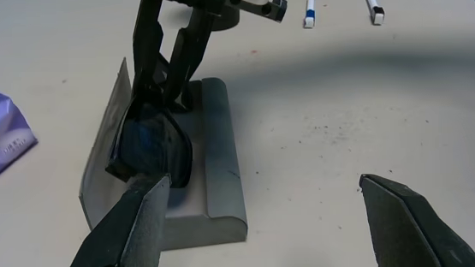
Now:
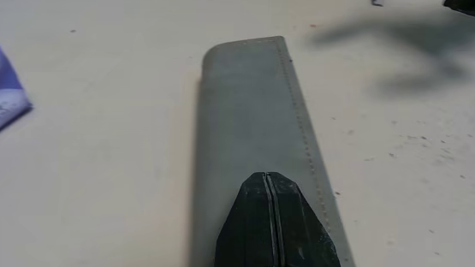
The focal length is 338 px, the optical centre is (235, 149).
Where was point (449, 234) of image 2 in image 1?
[332, 189]
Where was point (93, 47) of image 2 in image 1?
[80, 91]
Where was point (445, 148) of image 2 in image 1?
[341, 132]
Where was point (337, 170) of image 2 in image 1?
[259, 157]
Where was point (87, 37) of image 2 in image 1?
[75, 84]
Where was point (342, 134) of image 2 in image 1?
[266, 132]
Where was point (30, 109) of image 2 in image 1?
[36, 142]
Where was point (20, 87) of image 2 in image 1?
[27, 127]
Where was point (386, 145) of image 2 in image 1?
[297, 135]
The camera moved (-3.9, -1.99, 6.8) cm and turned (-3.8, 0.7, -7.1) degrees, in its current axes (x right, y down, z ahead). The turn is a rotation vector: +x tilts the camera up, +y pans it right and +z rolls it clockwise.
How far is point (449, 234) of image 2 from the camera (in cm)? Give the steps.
Match in image 1: (332, 189)
Lens distortion: small
Without the rotation = (332, 189) rotated by (3.8, -0.7, 7.1) degrees = (323, 178)
Disparity in x = 323 − 449 = -126 px
Pixels from centre = 323 − 235 = 88 px
Depth = (focal length × move right − pixels from centre × move ahead) / disparity = (338 × (-3.9) − 88 × 6.8) / (-126) = (-1318.2 − 598.4) / (-126) = -1916.6 / (-126) = 15.2 cm
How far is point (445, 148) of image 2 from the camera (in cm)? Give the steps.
Match in image 1: (341, 132)
Lens distortion: small
Without the rotation = (341, 132) rotated by (3.8, -0.7, 7.1) degrees = (340, 123)
Disparity in x = 340 − 445 = -105 px
Pixels from centre = 340 − 235 = 105 px
Depth = (focal length × move right − pixels from centre × move ahead) / disparity = (338 × (-3.9) − 105 × 6.8) / (-105) = (-1318.2 − 714) / (-105) = -2032.2 / (-105) = 19.4 cm
